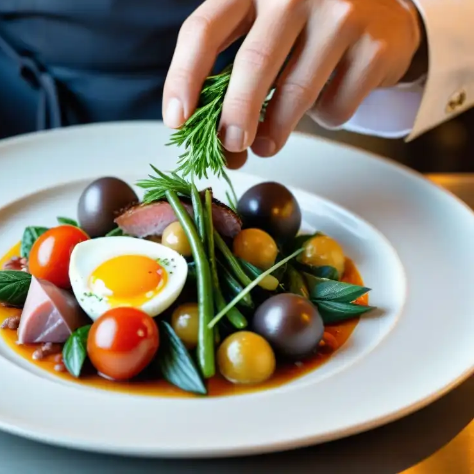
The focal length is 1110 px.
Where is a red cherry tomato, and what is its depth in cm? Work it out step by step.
Location: (122, 342)
Edge pixels: (97, 370), (147, 315)
Span in the image = sqrt((147 - 97)^2 + (370 - 315)^2) = 74 px
True span: about 3.1 cm
Distance from the camera = focal length * true span / span in the image = 1110 * 3.1 / 74 = 46.5 cm
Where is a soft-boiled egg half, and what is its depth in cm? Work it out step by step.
Location: (125, 274)
Edge pixels: (68, 273), (185, 277)
Span in the image = sqrt((185 - 68)^2 + (277 - 273)^2) = 117 px
True span: about 5.5 cm
Distance from the camera = focal length * true span / span in the image = 1110 * 5.5 / 117 = 52.2 cm
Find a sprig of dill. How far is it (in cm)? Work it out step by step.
Location: (199, 144)
Edge pixels: (160, 198), (231, 65)
Span in the image = sqrt((231 - 160)^2 + (198 - 65)^2) = 151 px
True span: about 7.1 cm
Distance from the camera = focal length * true span / span in the image = 1110 * 7.1 / 151 = 52.2 cm
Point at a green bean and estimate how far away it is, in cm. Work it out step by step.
Location: (201, 288)
Edge pixels: (176, 194), (213, 374)
Span in the image = sqrt((213 - 176)^2 + (374 - 194)^2) = 184 px
True span: about 8.2 cm
Distance from the camera = focal length * true span / span in the image = 1110 * 8.2 / 184 = 49.5 cm
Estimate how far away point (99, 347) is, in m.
0.468
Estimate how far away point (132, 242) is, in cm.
54.3
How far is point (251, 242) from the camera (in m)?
0.533
